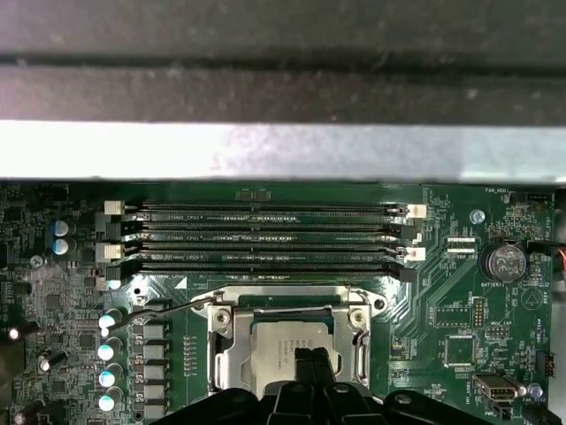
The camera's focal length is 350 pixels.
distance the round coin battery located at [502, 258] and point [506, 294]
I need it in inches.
0.9
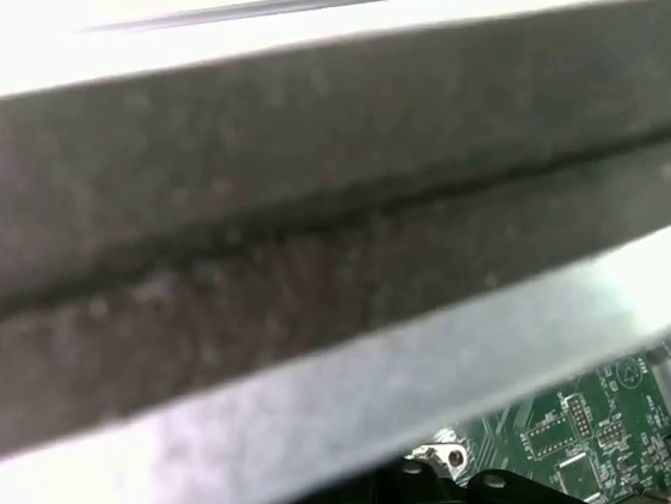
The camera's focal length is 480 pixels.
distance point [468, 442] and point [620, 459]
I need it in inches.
2.6
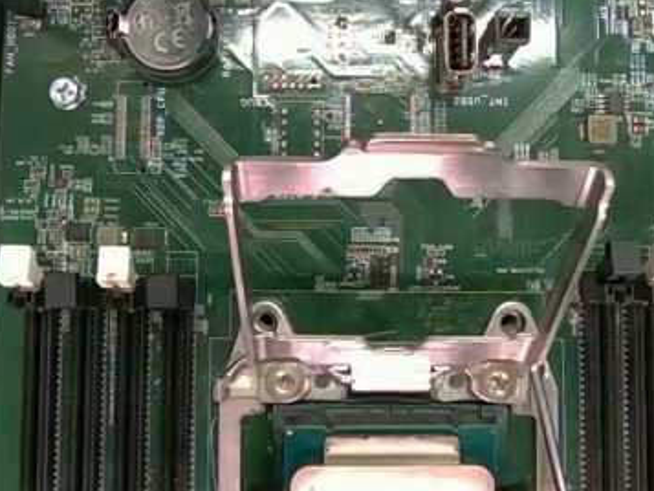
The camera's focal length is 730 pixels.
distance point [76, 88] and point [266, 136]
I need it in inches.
1.8
